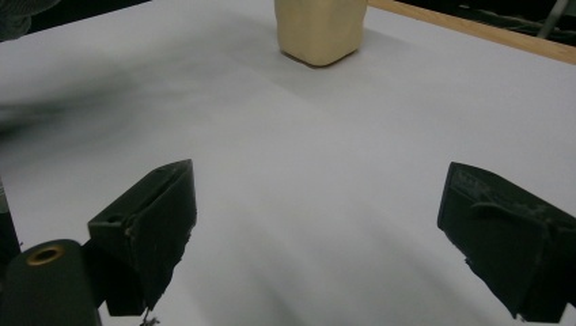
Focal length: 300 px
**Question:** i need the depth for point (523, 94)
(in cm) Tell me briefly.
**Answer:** The depth is 28.3 cm.

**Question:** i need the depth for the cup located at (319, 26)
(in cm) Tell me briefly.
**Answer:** The depth is 29.4 cm.

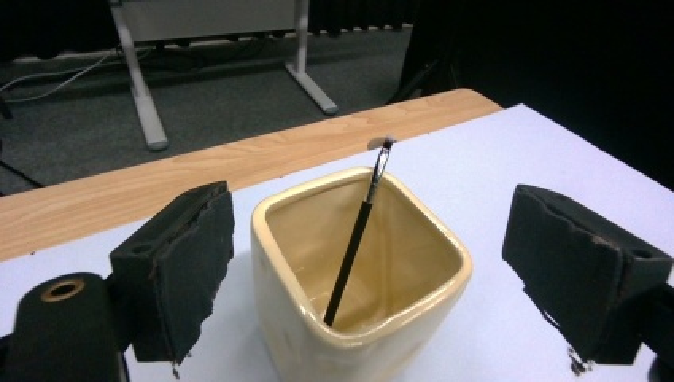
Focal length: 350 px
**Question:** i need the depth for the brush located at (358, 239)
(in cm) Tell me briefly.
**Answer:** The depth is 19.0 cm.

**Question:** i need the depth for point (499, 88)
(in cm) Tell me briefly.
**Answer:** The depth is 116.4 cm.

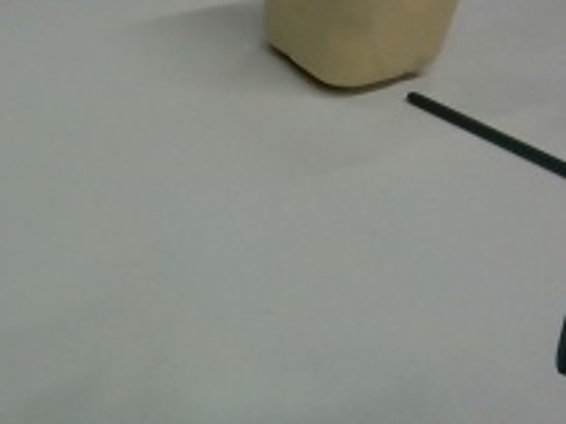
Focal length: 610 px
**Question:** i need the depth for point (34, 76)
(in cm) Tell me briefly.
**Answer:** The depth is 31.1 cm.

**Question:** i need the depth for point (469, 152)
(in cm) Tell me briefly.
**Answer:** The depth is 30.6 cm.

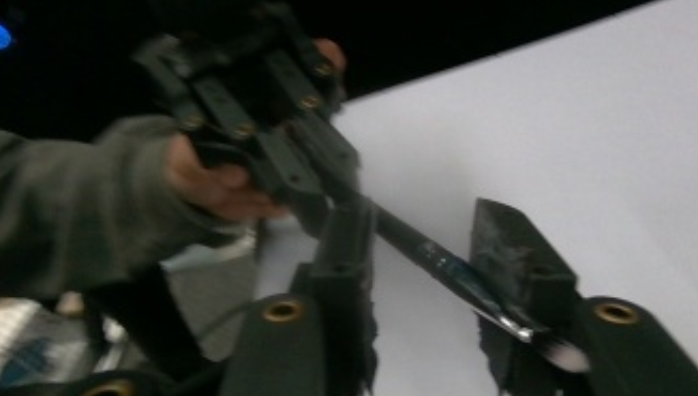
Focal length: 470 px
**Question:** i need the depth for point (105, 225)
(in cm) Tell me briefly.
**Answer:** The depth is 31.2 cm.

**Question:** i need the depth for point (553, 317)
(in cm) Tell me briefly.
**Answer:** The depth is 7.2 cm.

